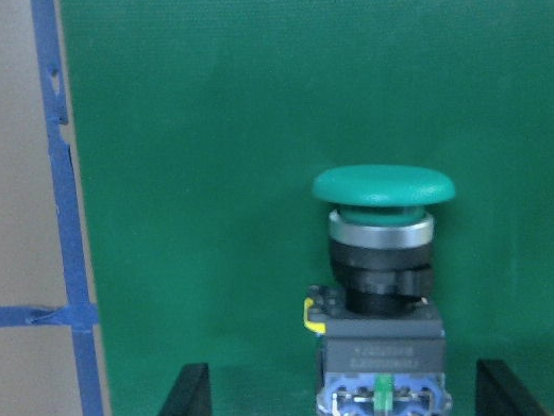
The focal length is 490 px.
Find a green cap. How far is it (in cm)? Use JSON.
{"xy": [383, 195], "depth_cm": 13.2}
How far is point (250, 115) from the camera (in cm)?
14.8
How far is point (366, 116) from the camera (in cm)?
14.8
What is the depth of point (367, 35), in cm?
14.5
